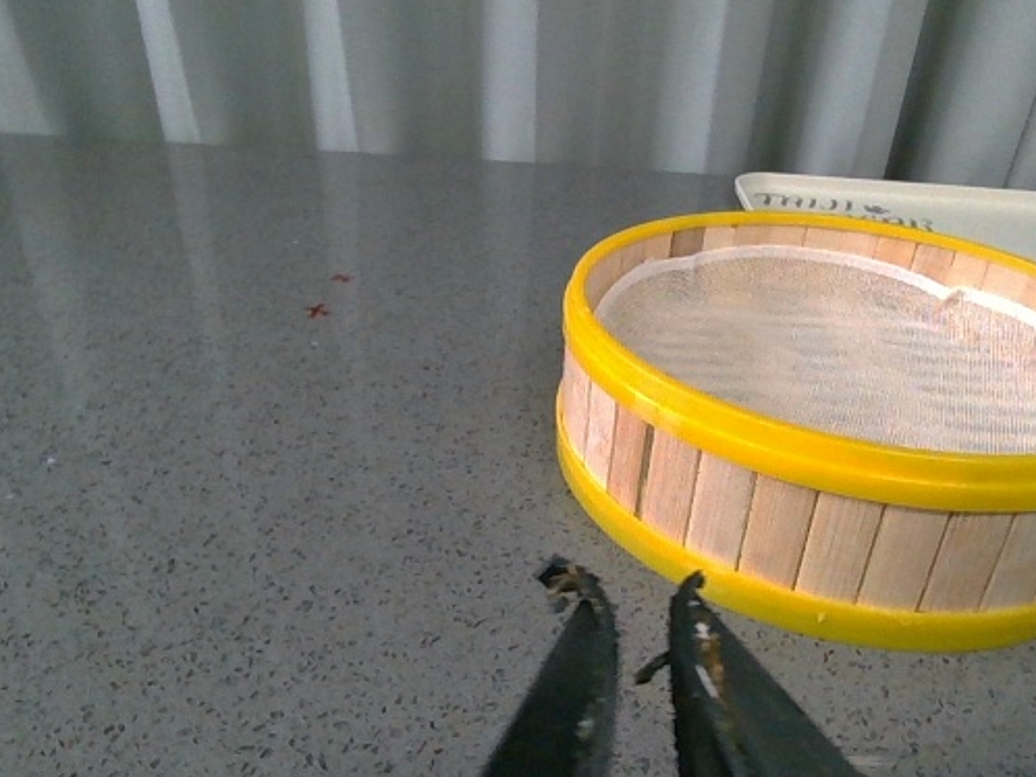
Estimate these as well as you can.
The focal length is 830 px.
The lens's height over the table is seven inches.
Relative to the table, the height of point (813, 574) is one inch.
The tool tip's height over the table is four inches.
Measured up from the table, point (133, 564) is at zero inches.
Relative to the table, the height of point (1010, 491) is two inches.
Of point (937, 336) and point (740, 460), point (740, 460) is higher.
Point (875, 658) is zero inches above the table.
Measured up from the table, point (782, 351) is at one inch.
